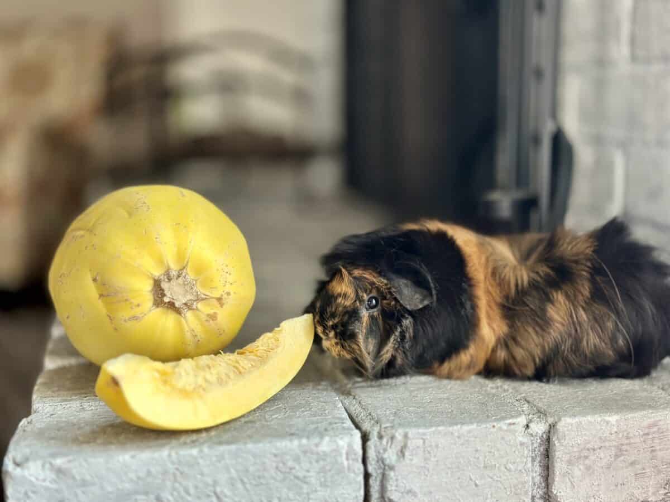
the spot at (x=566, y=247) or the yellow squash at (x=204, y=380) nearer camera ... The yellow squash at (x=204, y=380)
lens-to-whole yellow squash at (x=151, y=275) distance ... 77.2 cm
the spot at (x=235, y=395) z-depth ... 73.6 cm
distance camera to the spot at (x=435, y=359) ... 81.9 cm
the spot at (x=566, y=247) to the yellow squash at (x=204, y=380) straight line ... 31.8 cm
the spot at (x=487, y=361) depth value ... 84.4 cm
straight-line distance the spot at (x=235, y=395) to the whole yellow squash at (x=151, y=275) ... 11.0 cm
